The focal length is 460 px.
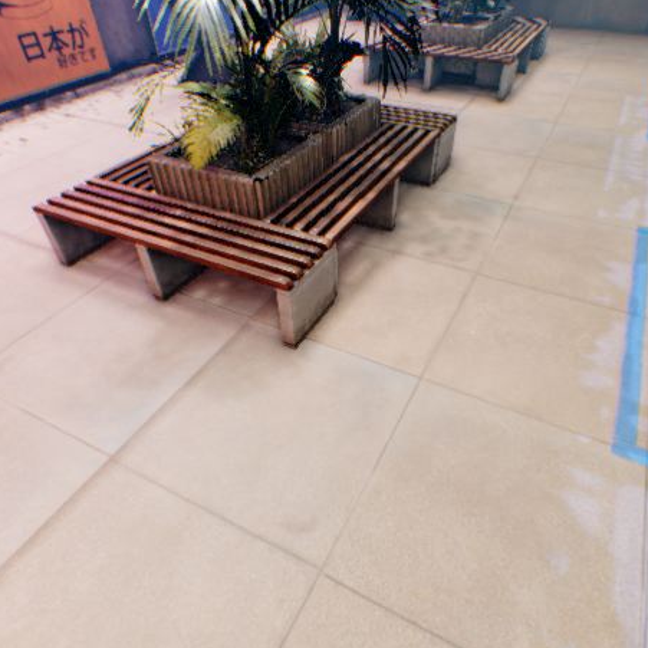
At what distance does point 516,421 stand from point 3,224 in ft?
18.3

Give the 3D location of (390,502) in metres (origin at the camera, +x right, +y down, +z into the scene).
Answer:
(0.39, 1.04, 2.59)

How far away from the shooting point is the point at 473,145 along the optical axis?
6.66 metres

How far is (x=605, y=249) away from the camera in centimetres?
453

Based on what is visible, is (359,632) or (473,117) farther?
(473,117)

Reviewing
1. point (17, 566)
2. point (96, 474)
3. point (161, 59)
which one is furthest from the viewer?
point (161, 59)

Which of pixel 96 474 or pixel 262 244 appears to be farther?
pixel 262 244

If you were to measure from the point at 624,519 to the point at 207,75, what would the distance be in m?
9.39

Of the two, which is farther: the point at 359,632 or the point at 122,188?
the point at 122,188

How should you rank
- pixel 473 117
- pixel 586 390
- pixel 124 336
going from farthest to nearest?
pixel 473 117 > pixel 124 336 > pixel 586 390

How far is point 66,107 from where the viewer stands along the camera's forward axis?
845 cm

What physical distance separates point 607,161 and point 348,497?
5.96 metres

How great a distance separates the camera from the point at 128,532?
252 cm

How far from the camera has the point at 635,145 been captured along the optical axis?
652 cm

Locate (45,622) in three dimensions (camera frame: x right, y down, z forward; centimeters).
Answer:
(-135, 145, 219)

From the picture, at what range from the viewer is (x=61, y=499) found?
2.69m

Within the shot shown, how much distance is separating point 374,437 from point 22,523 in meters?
2.09

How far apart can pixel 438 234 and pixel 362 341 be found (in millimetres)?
1834

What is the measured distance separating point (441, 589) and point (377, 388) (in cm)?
137

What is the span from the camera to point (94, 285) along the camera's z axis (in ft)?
14.2

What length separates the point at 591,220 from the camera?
4.97 meters

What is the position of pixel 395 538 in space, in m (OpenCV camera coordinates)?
(0.40, 1.17, 2.43)

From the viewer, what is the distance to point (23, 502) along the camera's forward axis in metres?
2.68
